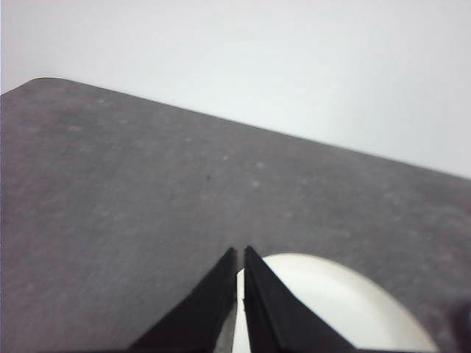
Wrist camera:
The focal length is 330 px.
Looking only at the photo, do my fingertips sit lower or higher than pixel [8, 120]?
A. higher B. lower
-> B
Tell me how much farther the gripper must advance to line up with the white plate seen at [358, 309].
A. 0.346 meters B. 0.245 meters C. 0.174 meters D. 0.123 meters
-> C
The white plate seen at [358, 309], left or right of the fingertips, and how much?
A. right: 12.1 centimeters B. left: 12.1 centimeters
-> A
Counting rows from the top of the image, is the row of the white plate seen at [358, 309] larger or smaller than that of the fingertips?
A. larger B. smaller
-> A
